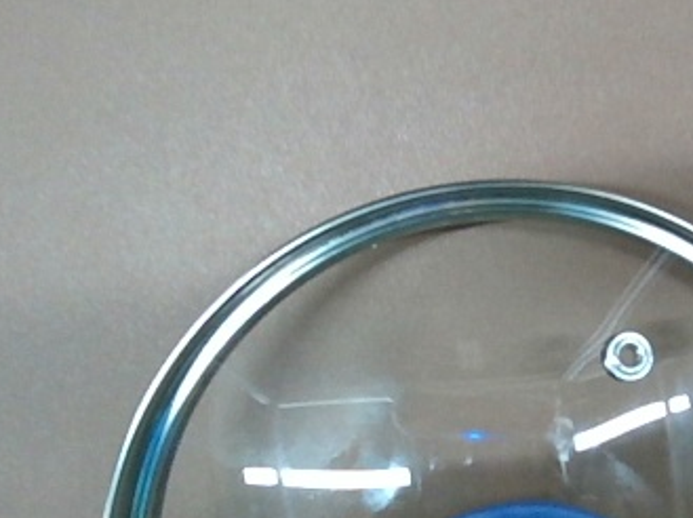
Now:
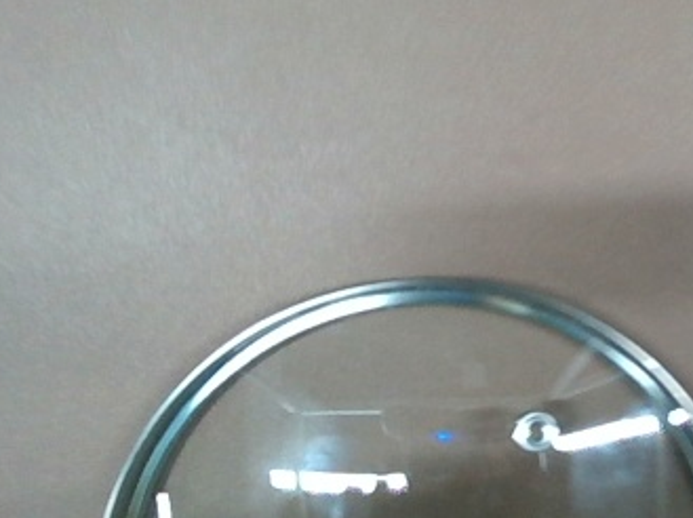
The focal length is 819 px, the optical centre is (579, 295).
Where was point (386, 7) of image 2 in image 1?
out of view
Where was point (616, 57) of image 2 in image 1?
out of view
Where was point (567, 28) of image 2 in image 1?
out of view
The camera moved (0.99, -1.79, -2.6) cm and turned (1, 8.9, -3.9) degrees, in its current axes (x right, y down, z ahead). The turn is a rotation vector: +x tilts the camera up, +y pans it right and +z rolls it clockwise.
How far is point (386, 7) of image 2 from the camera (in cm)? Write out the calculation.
Same point in image 1: out of view, so can't triangulate
Depth ≈ 20.9 cm
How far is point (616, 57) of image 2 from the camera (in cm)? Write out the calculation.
Same point in image 1: out of view, so can't triangulate
Depth ≈ 21.7 cm
